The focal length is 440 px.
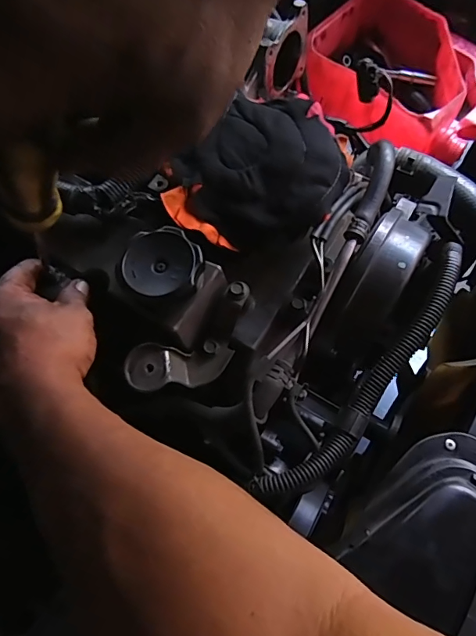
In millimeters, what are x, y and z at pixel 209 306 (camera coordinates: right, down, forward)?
(-24, -10, 367)

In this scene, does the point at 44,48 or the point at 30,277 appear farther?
the point at 30,277

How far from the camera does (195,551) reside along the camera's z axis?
7.00 inches

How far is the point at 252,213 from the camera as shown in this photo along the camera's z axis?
373 millimetres

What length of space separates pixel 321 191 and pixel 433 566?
297 mm

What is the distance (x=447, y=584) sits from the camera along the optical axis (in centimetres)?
29.7

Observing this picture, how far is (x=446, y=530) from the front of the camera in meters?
0.312

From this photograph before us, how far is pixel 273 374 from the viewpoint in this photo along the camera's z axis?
13.86 inches

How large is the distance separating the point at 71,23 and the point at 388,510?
34.3 centimetres

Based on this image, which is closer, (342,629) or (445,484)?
(342,629)

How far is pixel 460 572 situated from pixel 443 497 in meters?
0.048

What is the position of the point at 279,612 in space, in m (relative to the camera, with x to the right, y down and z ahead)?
(0.015, 0.108, 0.162)

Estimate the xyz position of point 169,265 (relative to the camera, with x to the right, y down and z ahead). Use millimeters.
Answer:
(-54, -41, 342)

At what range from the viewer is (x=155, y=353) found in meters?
0.353

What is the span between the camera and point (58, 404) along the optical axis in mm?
258

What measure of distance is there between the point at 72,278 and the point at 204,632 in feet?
0.962

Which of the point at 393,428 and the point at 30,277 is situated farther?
the point at 393,428

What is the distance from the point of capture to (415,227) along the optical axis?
0.417 m

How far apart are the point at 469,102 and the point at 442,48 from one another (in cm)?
8.6

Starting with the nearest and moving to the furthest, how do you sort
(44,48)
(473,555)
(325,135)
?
(44,48), (473,555), (325,135)

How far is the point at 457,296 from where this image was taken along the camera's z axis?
2.021 ft

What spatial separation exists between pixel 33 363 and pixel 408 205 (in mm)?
374

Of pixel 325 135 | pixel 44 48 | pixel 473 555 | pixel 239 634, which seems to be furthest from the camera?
pixel 325 135
